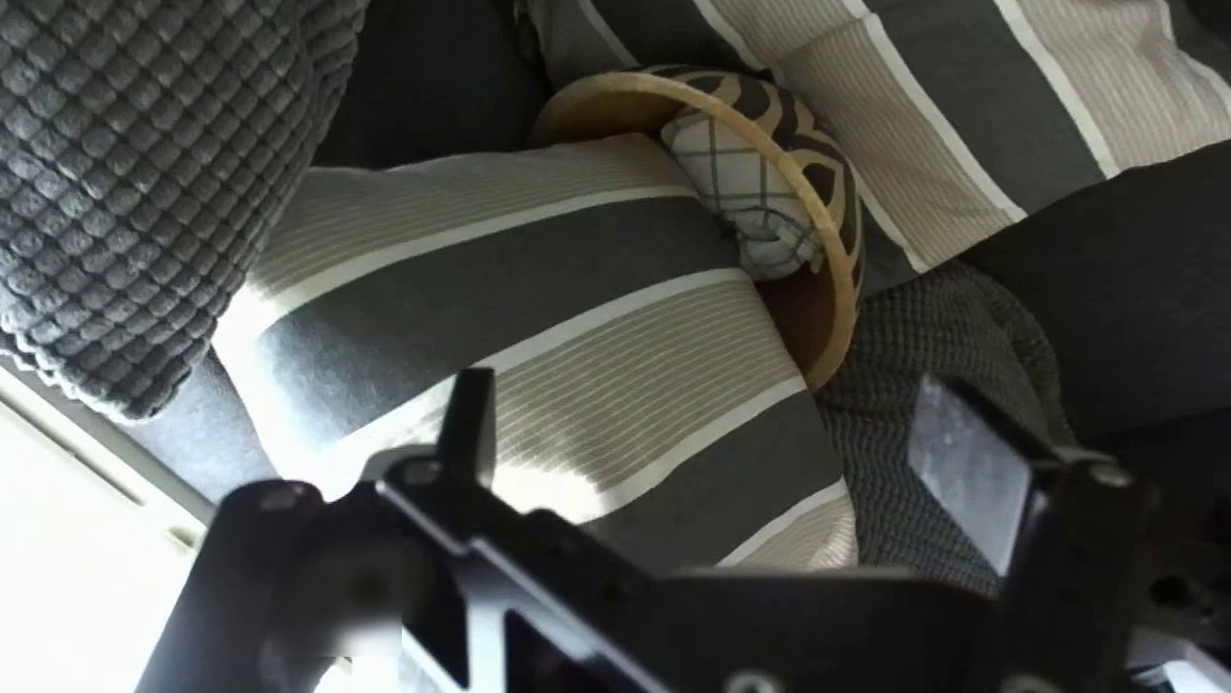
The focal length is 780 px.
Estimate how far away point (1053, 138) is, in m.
0.596
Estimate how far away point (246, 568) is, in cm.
9.4
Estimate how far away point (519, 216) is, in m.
0.464
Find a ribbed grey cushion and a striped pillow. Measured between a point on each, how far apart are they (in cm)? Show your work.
Ribbed grey cushion: pixel (110, 60), depth ≈ 28.6 cm
Striped pillow: pixel (536, 262), depth ≈ 44.3 cm
Gap across the image ≈ 16.5 cm
Depth gap = 44.3 - 28.6 = 15.7 cm
Total distance = √(gap across the image² + depth gap²) = √(16.5² + 15.7²) = 22.8 cm
